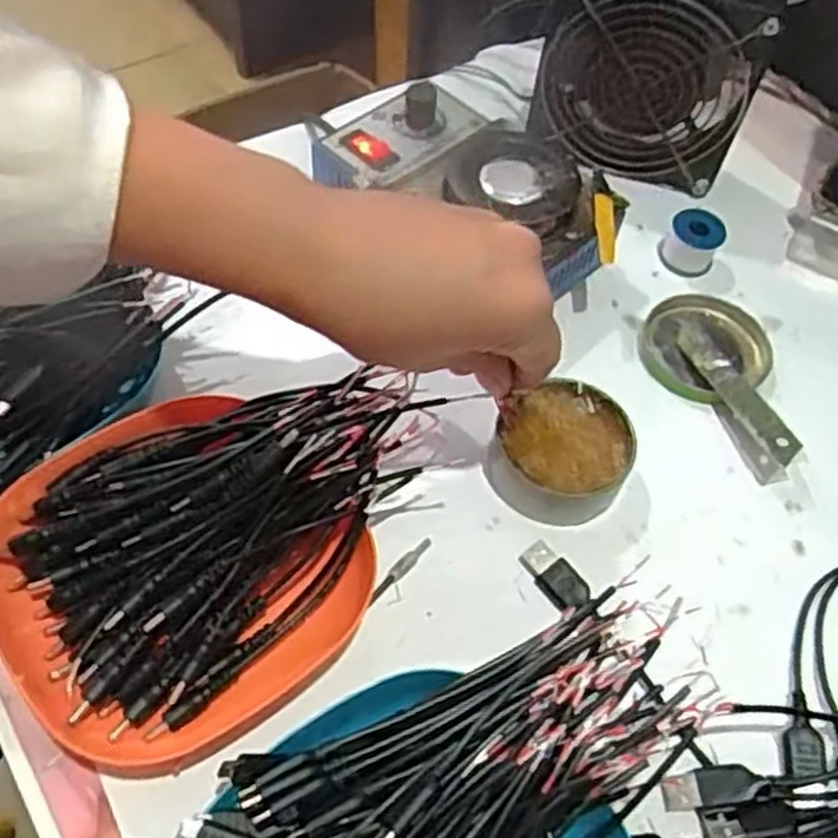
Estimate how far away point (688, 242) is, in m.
0.471
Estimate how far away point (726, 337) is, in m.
0.451
